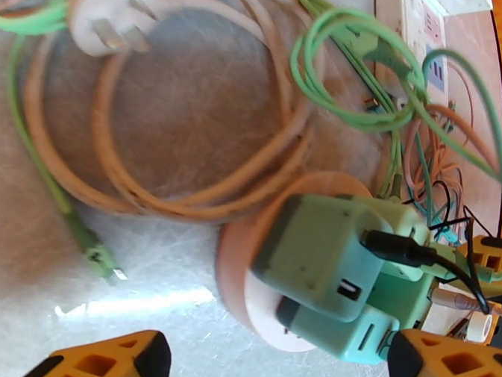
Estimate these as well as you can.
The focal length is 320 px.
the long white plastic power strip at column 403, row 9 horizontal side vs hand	right
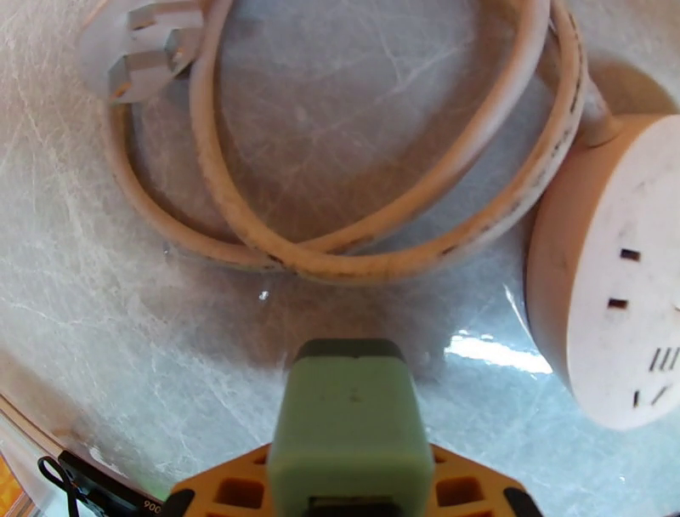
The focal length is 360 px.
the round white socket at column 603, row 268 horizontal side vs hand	right
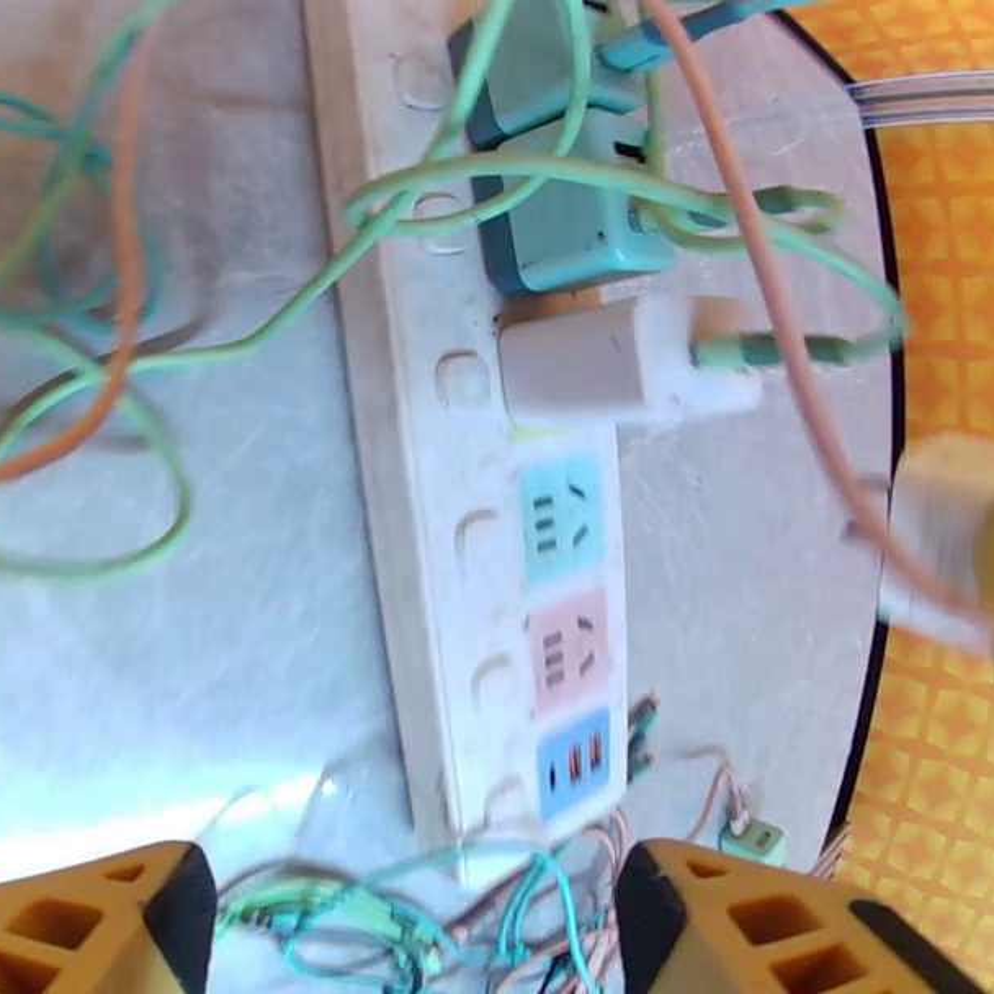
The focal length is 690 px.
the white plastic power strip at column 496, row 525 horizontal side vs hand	right
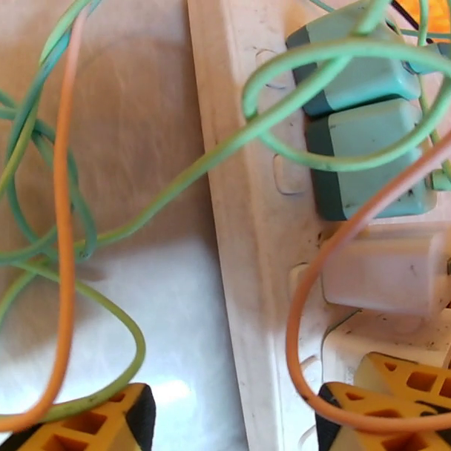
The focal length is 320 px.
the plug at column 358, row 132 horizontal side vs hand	right
